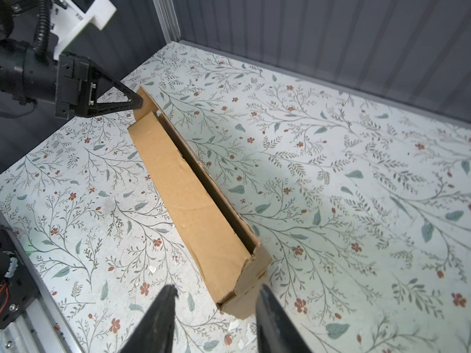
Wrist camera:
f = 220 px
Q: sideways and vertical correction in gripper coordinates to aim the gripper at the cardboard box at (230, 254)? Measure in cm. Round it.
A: right: 2 centimeters and down: 8 centimeters
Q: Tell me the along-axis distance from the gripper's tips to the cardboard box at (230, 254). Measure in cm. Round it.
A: approximately 10 centimeters
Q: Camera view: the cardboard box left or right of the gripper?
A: right
